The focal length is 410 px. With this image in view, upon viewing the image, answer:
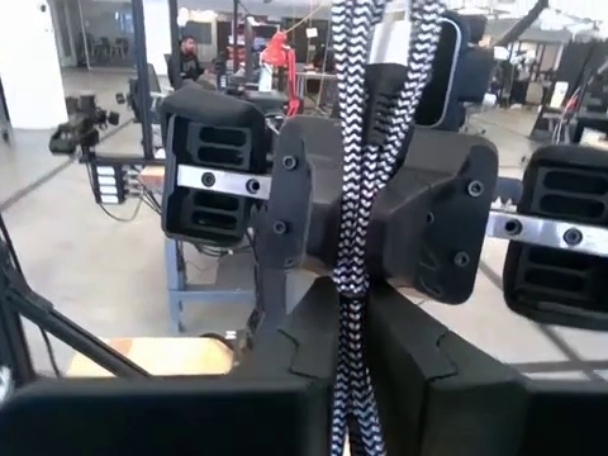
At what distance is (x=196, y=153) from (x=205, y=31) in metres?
4.820

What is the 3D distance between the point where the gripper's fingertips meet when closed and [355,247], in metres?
0.013

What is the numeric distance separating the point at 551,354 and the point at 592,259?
7.929 feet

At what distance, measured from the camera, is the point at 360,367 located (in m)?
0.104

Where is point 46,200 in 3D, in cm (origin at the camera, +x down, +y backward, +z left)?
(-23.2, -353.6, 219.1)

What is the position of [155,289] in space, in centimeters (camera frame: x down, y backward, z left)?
(36.0, -243.8, 87.2)

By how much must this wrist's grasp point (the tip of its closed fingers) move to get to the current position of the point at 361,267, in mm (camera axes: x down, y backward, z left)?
(-7, -1, -2)

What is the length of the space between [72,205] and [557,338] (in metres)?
3.670

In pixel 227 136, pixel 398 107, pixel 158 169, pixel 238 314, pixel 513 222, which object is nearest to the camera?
pixel 398 107

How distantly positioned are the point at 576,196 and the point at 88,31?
19.539 ft

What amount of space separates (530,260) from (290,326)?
12.0cm

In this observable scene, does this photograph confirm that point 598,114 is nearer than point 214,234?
No

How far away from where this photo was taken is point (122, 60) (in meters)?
5.120

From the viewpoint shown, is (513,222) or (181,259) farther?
(181,259)

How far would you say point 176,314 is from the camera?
2.081m

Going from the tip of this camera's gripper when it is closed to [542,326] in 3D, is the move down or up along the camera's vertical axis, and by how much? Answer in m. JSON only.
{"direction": "down", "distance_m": 0.554}

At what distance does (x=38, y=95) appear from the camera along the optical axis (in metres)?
5.030

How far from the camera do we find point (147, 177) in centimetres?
179.0

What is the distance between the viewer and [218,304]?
87.64 inches

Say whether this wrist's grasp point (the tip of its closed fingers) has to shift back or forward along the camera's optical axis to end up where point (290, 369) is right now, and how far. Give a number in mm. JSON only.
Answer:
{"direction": "back", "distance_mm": 48}

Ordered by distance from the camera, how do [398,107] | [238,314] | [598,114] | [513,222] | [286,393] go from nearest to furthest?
[286,393]
[398,107]
[513,222]
[238,314]
[598,114]

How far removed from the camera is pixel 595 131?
363.7 cm

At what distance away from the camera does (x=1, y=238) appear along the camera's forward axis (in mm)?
541

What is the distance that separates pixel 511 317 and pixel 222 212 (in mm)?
2636

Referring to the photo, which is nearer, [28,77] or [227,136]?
[227,136]

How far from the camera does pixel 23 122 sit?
5139mm

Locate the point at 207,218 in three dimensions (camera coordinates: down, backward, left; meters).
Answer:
(-0.004, -0.178, 0.041)
